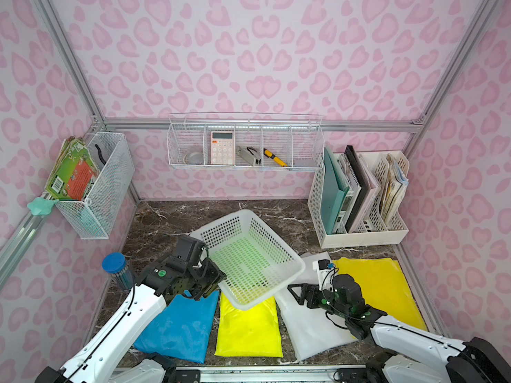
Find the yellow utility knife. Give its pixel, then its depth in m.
(266, 152), 1.011 m
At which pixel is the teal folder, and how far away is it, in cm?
(334, 190), 83.4 cm
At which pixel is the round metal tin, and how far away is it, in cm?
(195, 157), 94.9 cm
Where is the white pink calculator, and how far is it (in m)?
(222, 145), 0.967 m
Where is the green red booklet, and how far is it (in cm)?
(75, 169), 74.5 cm
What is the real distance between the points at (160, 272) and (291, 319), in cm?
50.6
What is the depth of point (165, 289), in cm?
50.4
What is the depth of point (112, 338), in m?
0.434
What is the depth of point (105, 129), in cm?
96.2
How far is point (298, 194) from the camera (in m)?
1.260
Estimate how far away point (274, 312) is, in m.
0.862
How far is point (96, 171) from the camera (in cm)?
84.5
